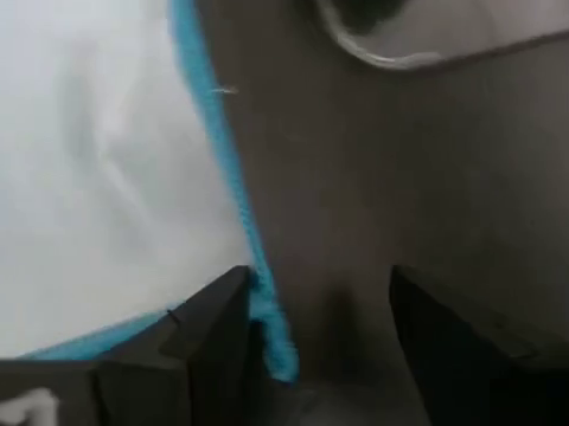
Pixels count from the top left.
1. nearer the camera? the spot at x=295, y=225 or the spot at x=484, y=107
The spot at x=295, y=225.
2. nearer the camera? the spot at x=415, y=276 or the spot at x=522, y=40
The spot at x=415, y=276.
3. nearer the camera? the spot at x=146, y=123 or the spot at x=548, y=63
The spot at x=146, y=123.
4. The spot at x=311, y=198 is less than 0.2 metres from camera, true? Write 1 for yes and 0 for no.
1
